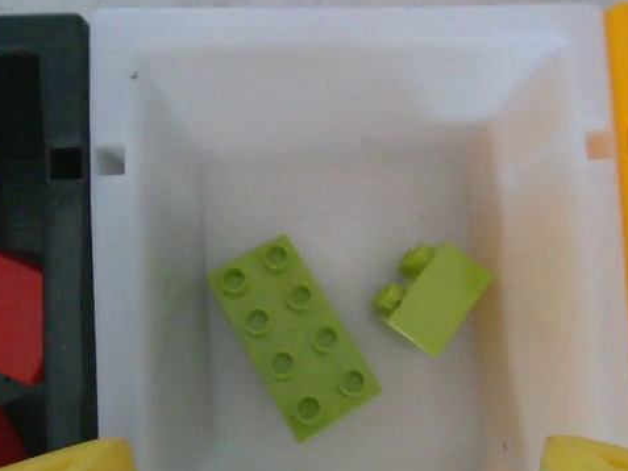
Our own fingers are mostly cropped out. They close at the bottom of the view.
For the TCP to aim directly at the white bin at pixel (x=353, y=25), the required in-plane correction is 0.004 m to the right and 0.071 m up.
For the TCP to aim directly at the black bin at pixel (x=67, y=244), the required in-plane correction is 0.058 m to the left and 0.029 m up.
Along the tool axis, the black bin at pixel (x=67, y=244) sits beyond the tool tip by 0.034 m.
